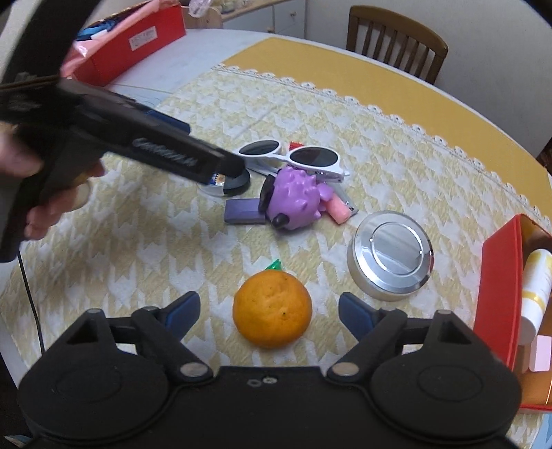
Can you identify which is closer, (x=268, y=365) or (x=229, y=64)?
(x=268, y=365)

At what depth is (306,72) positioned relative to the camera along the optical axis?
13.97 inches

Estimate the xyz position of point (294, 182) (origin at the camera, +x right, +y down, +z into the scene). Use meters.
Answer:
(0.018, -0.041, 0.194)

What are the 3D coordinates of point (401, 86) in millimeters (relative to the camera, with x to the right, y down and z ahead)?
(223, -254, 343)

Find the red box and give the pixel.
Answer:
(498, 289)

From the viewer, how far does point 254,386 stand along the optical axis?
2.03 inches

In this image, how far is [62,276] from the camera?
20.5 cm

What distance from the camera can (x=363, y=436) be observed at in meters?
0.034

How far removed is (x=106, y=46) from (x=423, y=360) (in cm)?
63.2

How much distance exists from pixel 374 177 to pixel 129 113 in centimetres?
23.3

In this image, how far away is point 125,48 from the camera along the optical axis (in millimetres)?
382

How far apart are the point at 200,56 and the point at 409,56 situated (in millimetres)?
816

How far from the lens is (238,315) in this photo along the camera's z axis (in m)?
0.157

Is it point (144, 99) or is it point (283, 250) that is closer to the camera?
point (283, 250)

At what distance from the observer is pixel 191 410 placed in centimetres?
4.2

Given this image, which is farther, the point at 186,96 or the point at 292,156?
the point at 186,96

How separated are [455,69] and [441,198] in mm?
953

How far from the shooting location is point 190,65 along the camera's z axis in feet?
1.292
